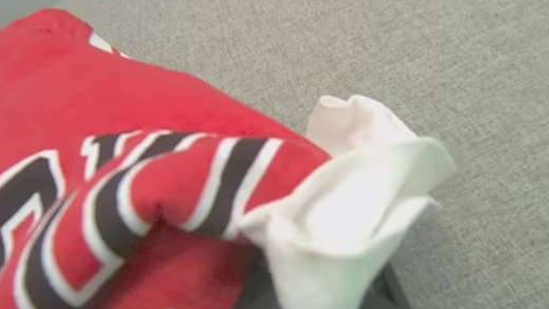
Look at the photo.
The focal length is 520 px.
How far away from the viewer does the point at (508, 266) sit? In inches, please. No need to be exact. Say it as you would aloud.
Six inches
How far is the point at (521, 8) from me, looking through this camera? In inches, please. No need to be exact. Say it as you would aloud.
Eight inches
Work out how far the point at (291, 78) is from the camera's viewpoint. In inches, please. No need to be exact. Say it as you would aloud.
Nine inches
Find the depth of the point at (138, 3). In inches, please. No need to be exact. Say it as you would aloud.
Twelve inches
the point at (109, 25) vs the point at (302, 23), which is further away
The point at (109, 25)
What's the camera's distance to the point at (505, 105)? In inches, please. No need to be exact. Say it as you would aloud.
Seven inches
